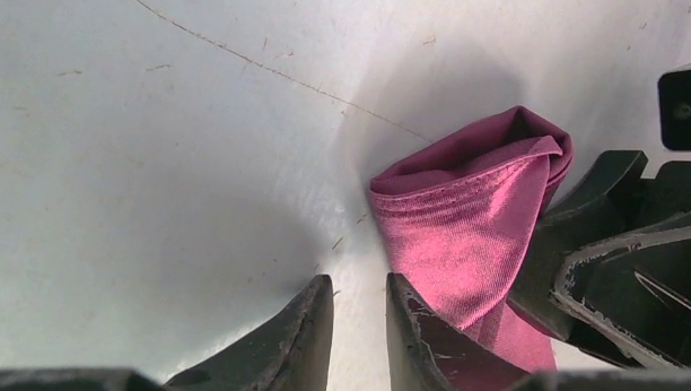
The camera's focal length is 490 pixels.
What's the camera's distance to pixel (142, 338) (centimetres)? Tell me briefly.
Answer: In this image, the depth of pixel (142, 338) is roughly 11.8 centimetres.
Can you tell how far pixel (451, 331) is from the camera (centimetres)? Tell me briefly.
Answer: In camera coordinates, pixel (451, 331) has a depth of 9.4 centimetres.
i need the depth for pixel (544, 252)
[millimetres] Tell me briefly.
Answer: Along the camera's viewing axis, pixel (544, 252) is 194 millimetres out.
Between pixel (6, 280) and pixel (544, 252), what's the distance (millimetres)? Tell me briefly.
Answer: Measured in 3D, the distance from pixel (6, 280) to pixel (544, 252) is 178 millimetres.
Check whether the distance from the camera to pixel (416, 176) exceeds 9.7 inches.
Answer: No
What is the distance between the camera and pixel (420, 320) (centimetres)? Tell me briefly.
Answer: Measured from the camera, pixel (420, 320) is 10.0 centimetres away.
